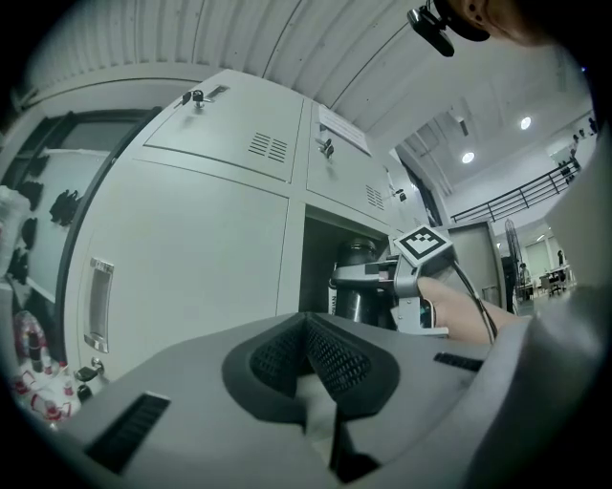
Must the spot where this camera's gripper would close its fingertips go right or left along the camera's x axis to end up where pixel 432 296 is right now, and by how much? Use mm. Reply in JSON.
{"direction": "right", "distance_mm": 158}

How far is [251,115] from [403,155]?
5408mm

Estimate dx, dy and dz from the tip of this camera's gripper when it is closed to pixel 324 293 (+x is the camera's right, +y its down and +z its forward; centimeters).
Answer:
(3.2, 5.6, 19.3)

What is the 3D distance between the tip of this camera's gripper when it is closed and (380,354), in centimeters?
6.3

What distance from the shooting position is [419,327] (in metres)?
0.130

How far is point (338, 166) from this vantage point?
0.324 m

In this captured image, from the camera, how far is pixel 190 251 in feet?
0.461

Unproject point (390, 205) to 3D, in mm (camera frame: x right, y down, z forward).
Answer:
(263, -118, 406)

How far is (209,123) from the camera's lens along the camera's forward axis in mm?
189

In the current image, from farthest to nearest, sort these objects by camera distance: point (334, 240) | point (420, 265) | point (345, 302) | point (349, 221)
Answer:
point (334, 240) > point (349, 221) > point (345, 302) > point (420, 265)

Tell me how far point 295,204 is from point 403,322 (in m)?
0.226

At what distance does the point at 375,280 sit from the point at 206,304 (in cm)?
21.6

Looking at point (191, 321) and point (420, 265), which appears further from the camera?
point (420, 265)

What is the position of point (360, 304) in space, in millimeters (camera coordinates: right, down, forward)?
(82, 93, 203)

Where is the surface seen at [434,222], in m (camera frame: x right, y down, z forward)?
(3.927, -0.660, 3.541)

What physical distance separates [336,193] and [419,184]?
5.840 metres

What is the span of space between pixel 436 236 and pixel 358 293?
0.478 feet

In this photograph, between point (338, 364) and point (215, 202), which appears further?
point (215, 202)

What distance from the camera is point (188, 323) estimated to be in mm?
120

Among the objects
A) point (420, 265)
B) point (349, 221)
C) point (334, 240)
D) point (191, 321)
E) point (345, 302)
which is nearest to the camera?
point (191, 321)

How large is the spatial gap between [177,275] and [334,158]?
384mm

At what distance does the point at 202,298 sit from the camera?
0.135 m

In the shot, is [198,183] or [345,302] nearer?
[198,183]

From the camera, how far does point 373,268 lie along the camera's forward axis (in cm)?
20.1

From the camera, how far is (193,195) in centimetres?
15.6

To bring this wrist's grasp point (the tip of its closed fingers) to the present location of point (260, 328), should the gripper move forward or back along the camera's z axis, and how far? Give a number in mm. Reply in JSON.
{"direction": "back", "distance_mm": 29}

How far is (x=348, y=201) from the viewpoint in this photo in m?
0.300
